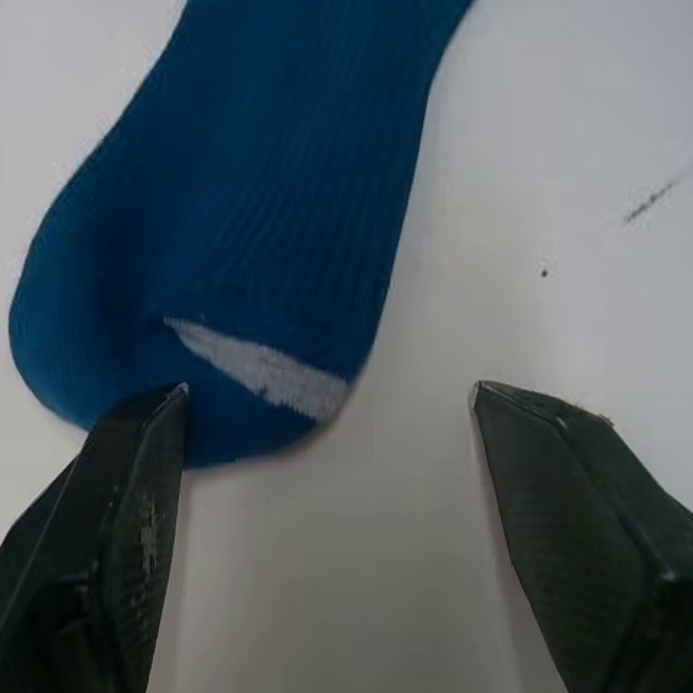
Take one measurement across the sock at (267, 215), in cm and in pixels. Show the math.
Real span ≈ 7.0 cm
Endpoints: (83, 163), (394, 251)
Apparent span = √((394 − 83)² + (251 − 163)²) = 323 px
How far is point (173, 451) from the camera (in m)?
0.088
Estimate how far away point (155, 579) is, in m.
0.075
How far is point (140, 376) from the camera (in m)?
0.101
